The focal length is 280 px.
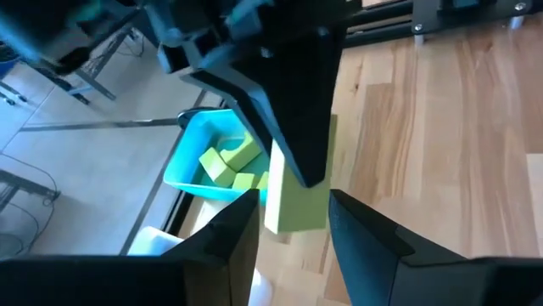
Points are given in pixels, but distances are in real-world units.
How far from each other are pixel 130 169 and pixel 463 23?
2289 millimetres

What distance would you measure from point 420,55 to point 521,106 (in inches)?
5.53

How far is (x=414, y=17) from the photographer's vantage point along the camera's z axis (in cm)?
38.8

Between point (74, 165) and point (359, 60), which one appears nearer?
point (359, 60)

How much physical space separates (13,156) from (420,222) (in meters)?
4.283

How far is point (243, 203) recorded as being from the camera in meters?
0.090

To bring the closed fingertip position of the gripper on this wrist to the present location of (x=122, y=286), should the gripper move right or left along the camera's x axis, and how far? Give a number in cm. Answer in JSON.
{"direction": "left", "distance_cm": 3.0}

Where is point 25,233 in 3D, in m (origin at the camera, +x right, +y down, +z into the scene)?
(-2.087, 0.651, 2.285)

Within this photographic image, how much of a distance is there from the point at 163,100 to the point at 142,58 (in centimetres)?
115.3

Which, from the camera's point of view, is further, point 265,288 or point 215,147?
point 215,147

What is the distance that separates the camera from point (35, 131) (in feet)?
10.938

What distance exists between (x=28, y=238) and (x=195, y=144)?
107.02 inches

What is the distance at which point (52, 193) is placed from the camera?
2466 mm

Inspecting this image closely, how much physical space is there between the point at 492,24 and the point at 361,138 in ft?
0.734

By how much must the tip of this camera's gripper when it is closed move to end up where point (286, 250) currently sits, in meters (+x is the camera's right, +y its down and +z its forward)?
(0.005, 0.091, 0.211)

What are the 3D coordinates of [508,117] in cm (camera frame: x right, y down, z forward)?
(24.5, -3.9, 28.3)

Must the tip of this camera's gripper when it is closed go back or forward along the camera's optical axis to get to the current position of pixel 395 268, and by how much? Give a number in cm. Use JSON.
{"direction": "back", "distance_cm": 4.8}

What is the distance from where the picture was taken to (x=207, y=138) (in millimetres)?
452

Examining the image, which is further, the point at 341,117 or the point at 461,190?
the point at 341,117

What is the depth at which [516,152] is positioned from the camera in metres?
0.264

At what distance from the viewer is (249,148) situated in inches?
15.84

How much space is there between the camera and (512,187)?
0.823 feet

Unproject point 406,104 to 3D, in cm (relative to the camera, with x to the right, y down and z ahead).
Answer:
(17.0, -6.4, 34.8)

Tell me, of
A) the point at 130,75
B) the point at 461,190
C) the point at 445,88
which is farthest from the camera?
the point at 130,75

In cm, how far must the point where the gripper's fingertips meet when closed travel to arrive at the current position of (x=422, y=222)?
21.7

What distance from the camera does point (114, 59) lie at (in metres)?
3.586

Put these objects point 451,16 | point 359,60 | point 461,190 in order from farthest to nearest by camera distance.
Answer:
point 359,60, point 451,16, point 461,190
